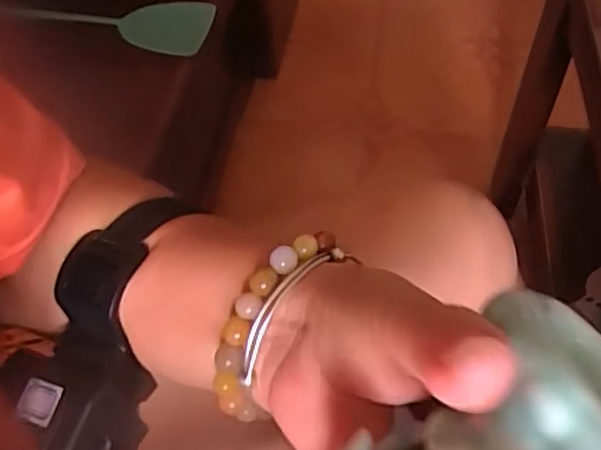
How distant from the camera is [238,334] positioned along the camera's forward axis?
23.0 cm

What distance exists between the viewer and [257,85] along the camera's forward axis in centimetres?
115.8

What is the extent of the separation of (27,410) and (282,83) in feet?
3.104

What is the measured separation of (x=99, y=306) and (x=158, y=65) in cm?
67.3

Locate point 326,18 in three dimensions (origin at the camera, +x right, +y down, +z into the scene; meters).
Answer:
(0.060, -0.476, 1.346)

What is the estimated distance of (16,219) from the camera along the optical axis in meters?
0.257

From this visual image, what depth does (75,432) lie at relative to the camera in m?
0.254

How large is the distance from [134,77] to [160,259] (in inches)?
27.61

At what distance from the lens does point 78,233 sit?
0.940 ft

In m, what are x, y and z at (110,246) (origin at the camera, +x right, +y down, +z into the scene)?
(-0.079, 0.006, 0.276)

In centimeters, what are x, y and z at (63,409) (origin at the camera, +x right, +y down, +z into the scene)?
(-8.9, 6.7, 26.2)

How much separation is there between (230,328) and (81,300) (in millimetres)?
81

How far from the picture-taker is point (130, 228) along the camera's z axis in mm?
281

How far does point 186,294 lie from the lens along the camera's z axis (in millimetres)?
252

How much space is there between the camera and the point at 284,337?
0.221 m

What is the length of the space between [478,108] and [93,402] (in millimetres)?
1099

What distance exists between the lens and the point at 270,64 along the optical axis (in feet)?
3.724
